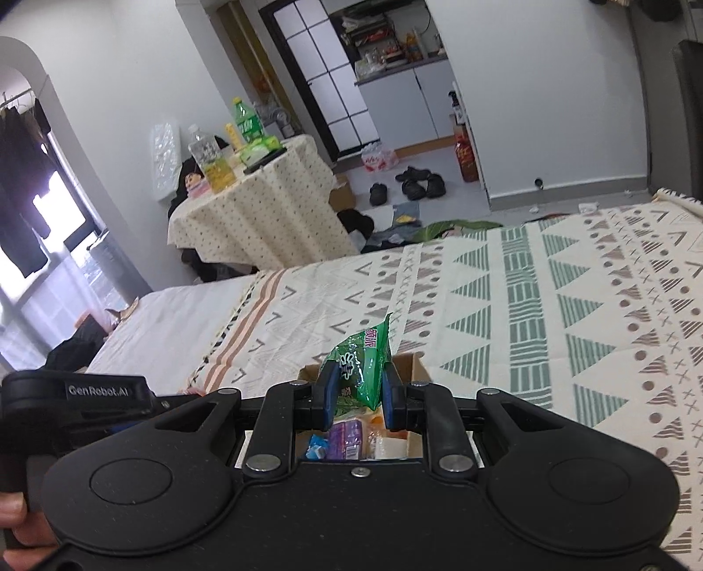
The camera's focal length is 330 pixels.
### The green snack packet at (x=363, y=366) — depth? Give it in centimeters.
Approx. 12.5cm

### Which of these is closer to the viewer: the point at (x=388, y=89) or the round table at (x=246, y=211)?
The round table at (x=246, y=211)

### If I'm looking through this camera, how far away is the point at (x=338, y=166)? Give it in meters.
Approx. 3.074m

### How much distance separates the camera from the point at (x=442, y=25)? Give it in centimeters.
Approx. 102.2cm

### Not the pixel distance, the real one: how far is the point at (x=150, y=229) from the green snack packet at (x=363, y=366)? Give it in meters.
Approx. 1.761m

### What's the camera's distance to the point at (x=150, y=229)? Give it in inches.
Approx. 57.1in

